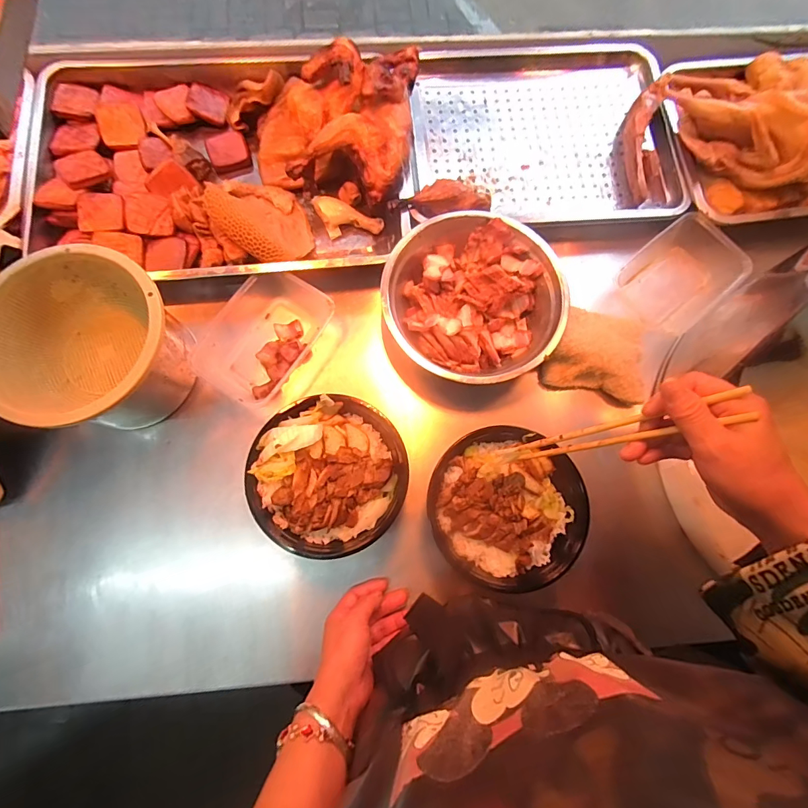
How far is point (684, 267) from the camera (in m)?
0.534
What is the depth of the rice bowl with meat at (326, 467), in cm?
46.4
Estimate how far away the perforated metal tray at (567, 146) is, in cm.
59.6
